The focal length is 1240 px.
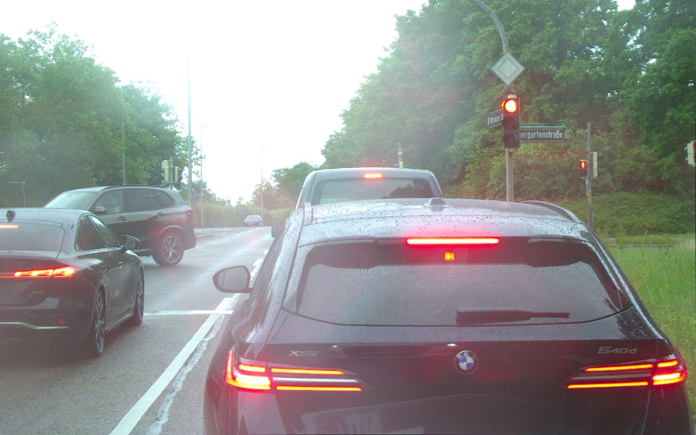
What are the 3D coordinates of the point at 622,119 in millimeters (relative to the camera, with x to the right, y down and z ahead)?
(12656, -4230, 56674)

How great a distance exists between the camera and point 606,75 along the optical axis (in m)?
56.6

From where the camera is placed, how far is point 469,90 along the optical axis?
2626 inches

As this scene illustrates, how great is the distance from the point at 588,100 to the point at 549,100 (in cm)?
463

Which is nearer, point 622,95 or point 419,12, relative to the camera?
point 622,95

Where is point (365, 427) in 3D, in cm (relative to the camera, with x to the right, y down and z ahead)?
(7, 71, 414)

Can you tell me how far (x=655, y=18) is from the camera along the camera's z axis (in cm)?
5209

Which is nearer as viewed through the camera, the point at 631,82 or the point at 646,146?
the point at 646,146

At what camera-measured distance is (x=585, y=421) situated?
164 inches

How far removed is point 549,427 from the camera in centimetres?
409

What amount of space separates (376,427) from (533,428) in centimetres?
52

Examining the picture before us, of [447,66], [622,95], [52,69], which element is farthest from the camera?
[52,69]

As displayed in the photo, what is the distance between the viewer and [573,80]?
56.8m

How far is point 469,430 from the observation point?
4139 millimetres

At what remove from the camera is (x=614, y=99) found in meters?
57.3

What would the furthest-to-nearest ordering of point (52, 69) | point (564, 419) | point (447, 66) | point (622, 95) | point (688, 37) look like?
point (52, 69) > point (447, 66) > point (622, 95) > point (688, 37) > point (564, 419)

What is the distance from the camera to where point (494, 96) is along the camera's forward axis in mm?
60595

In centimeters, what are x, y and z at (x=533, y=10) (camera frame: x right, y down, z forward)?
(907, -972, 5991)

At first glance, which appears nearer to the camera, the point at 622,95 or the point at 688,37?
the point at 688,37

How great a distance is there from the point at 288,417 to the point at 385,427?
1.10ft

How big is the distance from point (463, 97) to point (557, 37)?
29.0ft

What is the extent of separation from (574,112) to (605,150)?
8.12m

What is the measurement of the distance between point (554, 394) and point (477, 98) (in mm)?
65138
